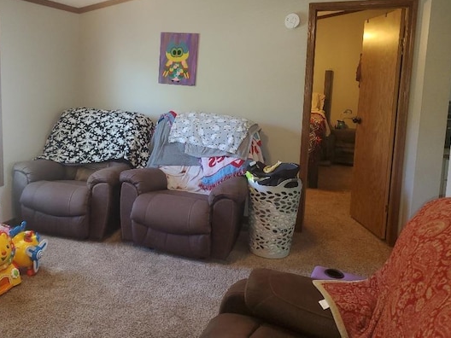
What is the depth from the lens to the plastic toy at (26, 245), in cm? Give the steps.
Edges: (25, 221), (25, 273)
True size across the view ≈ 35.2 cm
Size in pixels = 273 - 221 = 52 px
Focal length ≈ 390 px
Distance = focal length · true size / size in pixels = 390 · 35.2 / 52 = 264.0 cm
